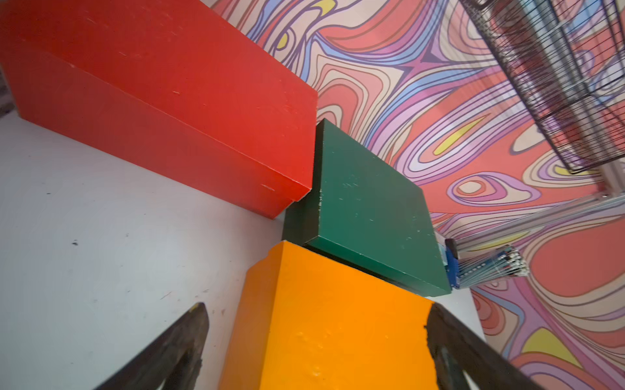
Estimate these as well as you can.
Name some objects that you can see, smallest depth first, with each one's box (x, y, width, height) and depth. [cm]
- red box: [0, 0, 317, 218]; 25.1 cm
- dark green box: [283, 120, 168, 176]; 36.8 cm
- cable bundle: [458, 245, 71, 43]; 60.0 cm

